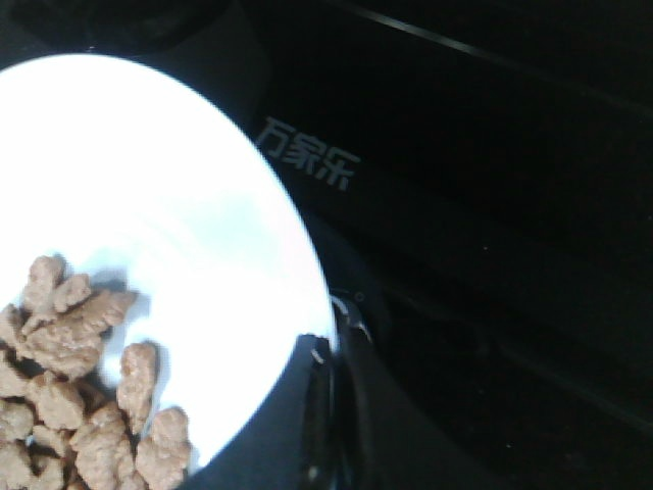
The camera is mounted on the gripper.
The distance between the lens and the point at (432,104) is 19.6cm.
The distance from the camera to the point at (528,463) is 16.6cm.
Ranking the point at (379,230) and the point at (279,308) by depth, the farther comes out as the point at (379,230).
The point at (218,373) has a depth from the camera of 13.9cm.
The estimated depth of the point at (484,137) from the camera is 19.0cm.
